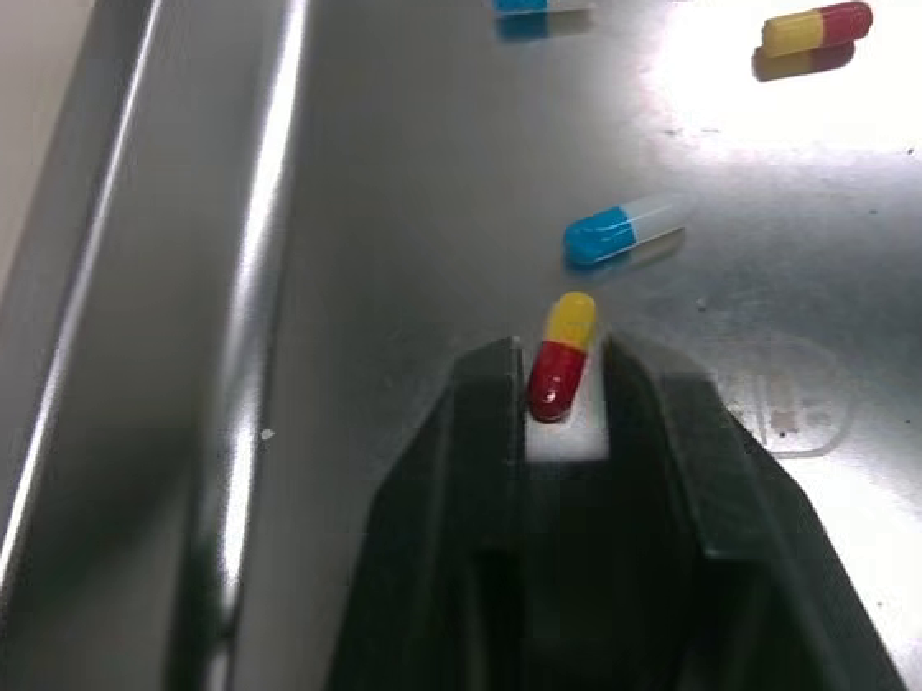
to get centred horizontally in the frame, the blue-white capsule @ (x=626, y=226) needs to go left.
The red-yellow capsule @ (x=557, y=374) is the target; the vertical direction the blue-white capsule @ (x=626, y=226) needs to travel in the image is down.
